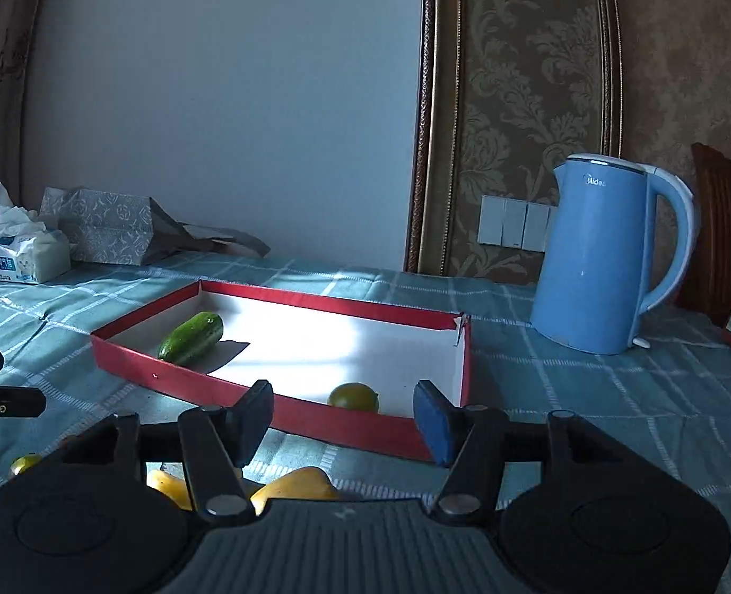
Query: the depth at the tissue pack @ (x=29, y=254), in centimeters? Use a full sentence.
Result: Looking through the camera, the tissue pack @ (x=29, y=254) is about 45.4 centimeters away.
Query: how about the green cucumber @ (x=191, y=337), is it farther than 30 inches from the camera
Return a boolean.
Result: False
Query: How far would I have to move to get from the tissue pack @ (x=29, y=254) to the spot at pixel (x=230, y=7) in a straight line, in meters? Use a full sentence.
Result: Taking depth into account, the tissue pack @ (x=29, y=254) and the spot at pixel (x=230, y=7) are 0.682 meters apart.
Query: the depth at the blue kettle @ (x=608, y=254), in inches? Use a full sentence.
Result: Along the camera's viewing axis, the blue kettle @ (x=608, y=254) is 15.8 inches out.
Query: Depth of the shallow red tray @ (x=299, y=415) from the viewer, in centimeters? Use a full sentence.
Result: The shallow red tray @ (x=299, y=415) lies at roughly 25.0 centimeters from the camera.
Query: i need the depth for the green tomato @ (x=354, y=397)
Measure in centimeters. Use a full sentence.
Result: From the lens, the green tomato @ (x=354, y=397) is about 26.2 centimeters away.
